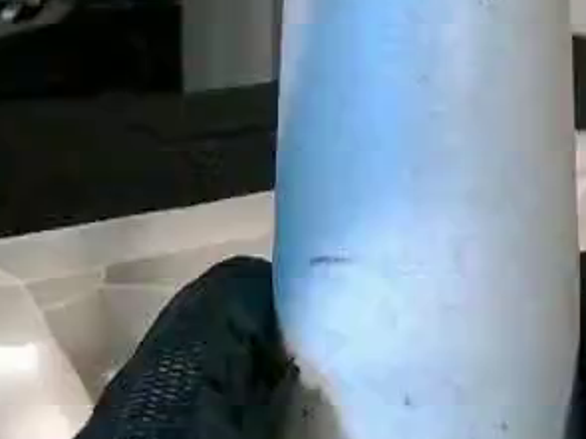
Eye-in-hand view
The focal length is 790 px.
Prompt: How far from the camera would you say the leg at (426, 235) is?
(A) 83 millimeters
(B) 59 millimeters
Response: (A) 83 millimeters

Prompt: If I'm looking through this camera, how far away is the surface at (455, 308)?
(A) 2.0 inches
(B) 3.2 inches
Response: (B) 3.2 inches

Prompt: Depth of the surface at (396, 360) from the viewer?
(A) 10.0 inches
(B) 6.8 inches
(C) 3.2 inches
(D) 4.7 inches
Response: (C) 3.2 inches

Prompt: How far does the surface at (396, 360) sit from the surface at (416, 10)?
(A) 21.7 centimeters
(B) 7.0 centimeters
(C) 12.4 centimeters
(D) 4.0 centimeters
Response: (D) 4.0 centimeters

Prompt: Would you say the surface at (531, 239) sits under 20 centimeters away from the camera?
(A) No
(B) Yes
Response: (B) Yes

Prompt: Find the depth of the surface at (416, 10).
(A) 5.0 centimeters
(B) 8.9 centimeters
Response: (B) 8.9 centimeters

